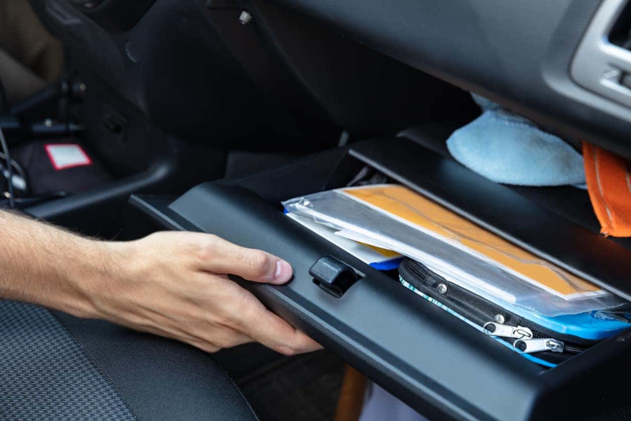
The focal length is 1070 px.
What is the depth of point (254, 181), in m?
0.889
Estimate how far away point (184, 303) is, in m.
0.806
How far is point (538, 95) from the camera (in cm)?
74.0
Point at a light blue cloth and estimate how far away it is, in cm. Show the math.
Position in the image: (515, 150)
Edges: (453, 132), (584, 173)
Size in the image = sqrt((584 - 453)**2 + (173 - 132)**2) = 137 px
Physical size ~ 11.8 cm
Distance from the camera = focal length * physical size / size in the image = 1070 * 11.8 / 137 = 92.2 cm
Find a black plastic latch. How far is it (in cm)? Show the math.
Position in the image: (333, 275)
Edges: (311, 266), (352, 283)
Size in the image = sqrt((352 - 311)**2 + (283 - 266)**2) = 44 px
Physical size ~ 3.1 cm
Distance from the camera = focal length * physical size / size in the image = 1070 * 3.1 / 44 = 75.4 cm
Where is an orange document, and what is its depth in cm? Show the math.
Position in the image: (469, 238)
Edges: (342, 189), (603, 293)
Size in the image = sqrt((603 - 342)**2 + (293 - 189)**2) = 281 px
Physical size ~ 21.1 cm
Distance from the camera = focal length * physical size / size in the image = 1070 * 21.1 / 281 = 80.3 cm
